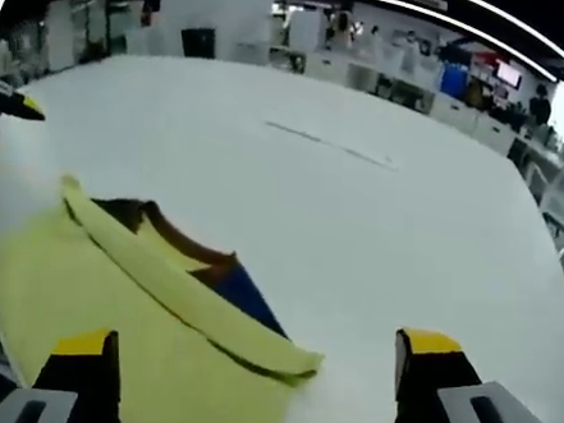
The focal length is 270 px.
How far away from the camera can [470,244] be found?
0.332 metres

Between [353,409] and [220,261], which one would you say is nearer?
[353,409]

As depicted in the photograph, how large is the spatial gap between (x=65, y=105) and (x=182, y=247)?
0.755 metres

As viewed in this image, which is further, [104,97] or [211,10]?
[211,10]

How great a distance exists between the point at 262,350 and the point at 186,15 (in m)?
3.365

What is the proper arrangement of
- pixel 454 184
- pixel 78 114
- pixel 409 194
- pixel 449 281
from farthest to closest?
pixel 78 114 > pixel 454 184 > pixel 409 194 > pixel 449 281

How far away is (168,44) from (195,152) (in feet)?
10.546

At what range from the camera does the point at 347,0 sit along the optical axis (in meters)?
4.657

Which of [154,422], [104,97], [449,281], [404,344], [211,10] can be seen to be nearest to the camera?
[404,344]

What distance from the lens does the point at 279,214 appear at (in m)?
0.323

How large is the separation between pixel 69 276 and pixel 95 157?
0.256 meters

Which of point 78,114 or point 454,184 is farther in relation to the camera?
point 78,114

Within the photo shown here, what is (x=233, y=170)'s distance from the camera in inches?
15.15

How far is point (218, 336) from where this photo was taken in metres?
0.191

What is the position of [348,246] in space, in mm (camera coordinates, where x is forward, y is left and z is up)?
(296, -75, -38)

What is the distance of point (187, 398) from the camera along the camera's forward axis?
148 mm

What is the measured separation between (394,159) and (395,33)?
6257 mm

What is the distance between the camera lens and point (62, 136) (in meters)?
0.429

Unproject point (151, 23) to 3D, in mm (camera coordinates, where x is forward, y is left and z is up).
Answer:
(2587, 1612, 2465)

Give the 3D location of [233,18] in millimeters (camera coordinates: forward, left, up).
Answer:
(2367, 471, 2101)

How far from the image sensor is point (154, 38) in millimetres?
2680

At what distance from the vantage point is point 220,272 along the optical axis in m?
0.239

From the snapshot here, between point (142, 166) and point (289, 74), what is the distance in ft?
2.891
